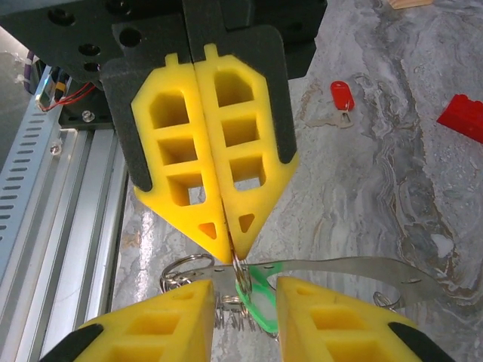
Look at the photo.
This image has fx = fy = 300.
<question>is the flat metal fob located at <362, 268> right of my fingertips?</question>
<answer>Yes.</answer>
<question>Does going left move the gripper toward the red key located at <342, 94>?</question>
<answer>No.</answer>
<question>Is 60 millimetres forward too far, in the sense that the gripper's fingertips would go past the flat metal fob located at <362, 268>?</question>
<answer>No.</answer>
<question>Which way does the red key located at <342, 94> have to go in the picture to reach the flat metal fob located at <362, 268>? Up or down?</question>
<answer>down</answer>
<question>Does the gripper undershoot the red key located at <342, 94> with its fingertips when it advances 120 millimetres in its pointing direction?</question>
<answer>Yes.</answer>
